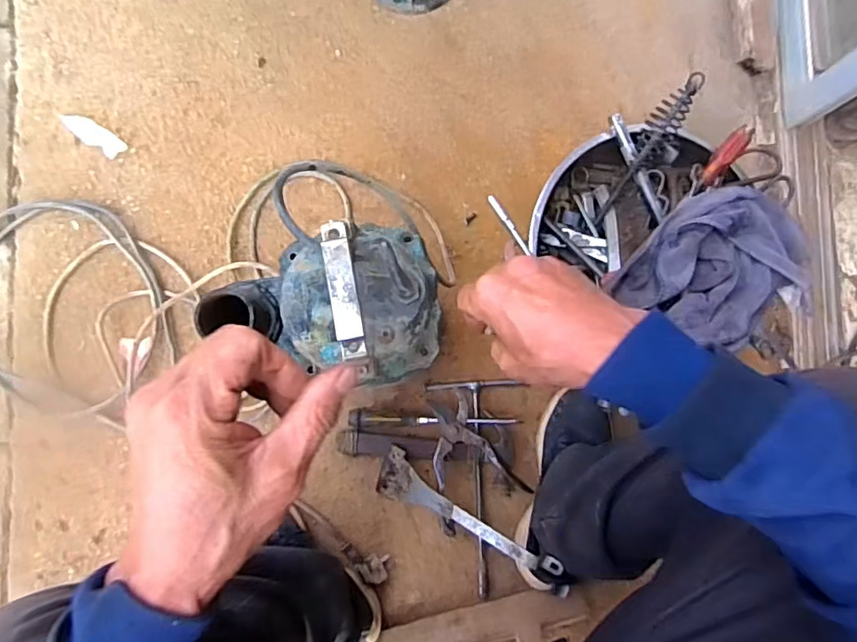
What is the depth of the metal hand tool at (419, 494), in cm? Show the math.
Edge pixels: (380, 464), (563, 594)
Physical span parallel to the image plane ~ 31.3 cm
Apparent span = sqrt((563 - 380)**2 + (594 - 464)**2) = 224 px
Focal length ~ 570 px
Distance from the camera = focal length * physical span / apparent span = 570 * 31.3 / 224 = 79.6 cm
